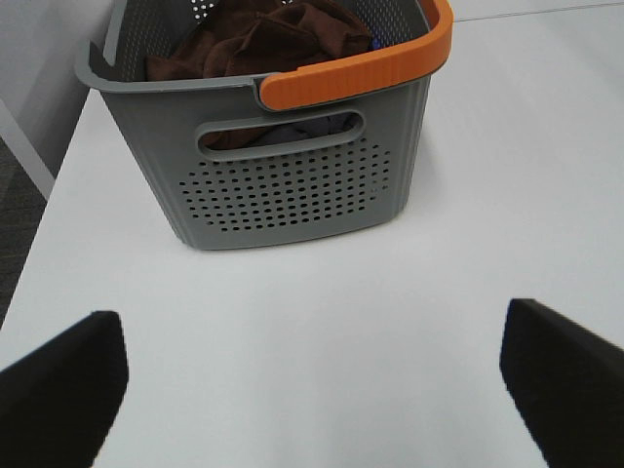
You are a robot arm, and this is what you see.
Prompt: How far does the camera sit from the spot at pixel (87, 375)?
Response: Maybe 0.10 metres.

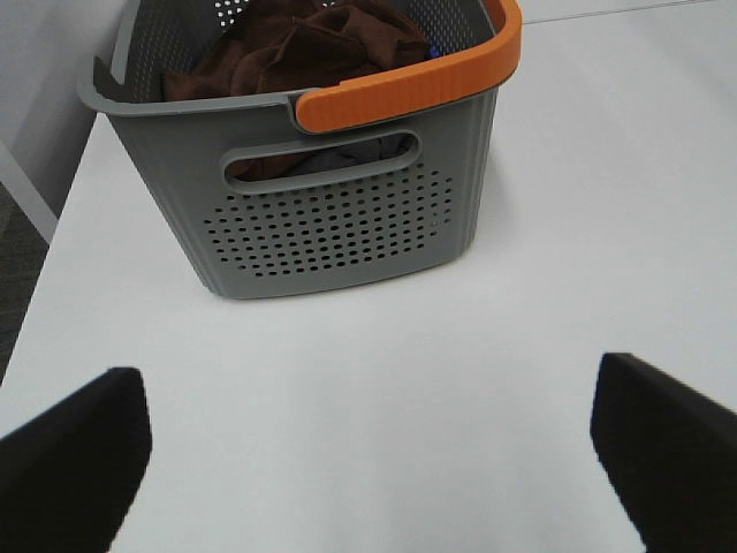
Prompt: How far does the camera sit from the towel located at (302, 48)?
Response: Maybe 0.47 metres.

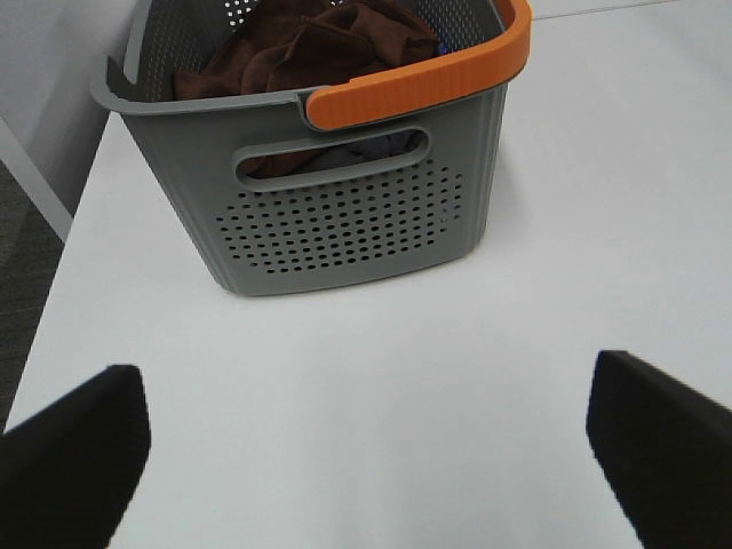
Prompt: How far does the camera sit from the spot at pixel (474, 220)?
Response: Maybe 0.42 metres.

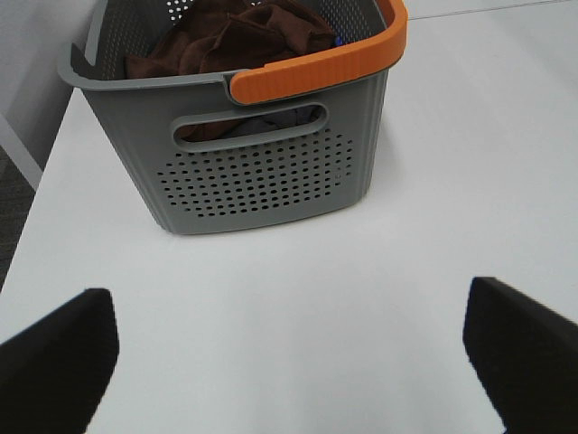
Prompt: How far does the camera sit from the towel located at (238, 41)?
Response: Maybe 0.48 metres.

